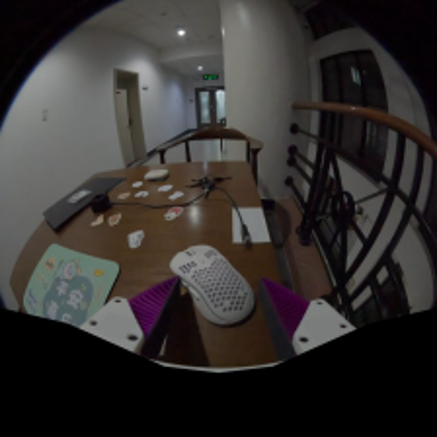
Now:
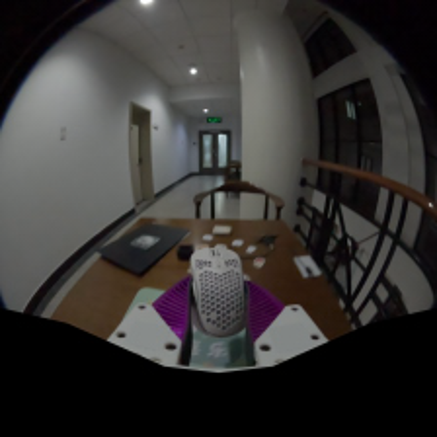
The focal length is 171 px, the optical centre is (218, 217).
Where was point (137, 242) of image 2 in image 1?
[72, 198]
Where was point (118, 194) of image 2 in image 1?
[105, 157]
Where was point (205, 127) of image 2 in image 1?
[202, 85]
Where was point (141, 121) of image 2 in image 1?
[129, 85]
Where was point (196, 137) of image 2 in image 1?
[192, 94]
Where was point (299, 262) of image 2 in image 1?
[237, 216]
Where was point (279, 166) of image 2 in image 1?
[265, 111]
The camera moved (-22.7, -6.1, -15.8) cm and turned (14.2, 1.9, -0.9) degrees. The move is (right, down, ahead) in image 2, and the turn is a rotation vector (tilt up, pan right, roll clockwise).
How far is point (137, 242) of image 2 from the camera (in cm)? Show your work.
Match in image 1: (72, 198)
Lens distortion: too large to triangulate
Estimated depth ≈ 56.4 cm
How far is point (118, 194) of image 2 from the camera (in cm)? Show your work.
Match in image 1: (105, 157)
Lens distortion: too large to triangulate
Estimated depth ≈ 239.5 cm
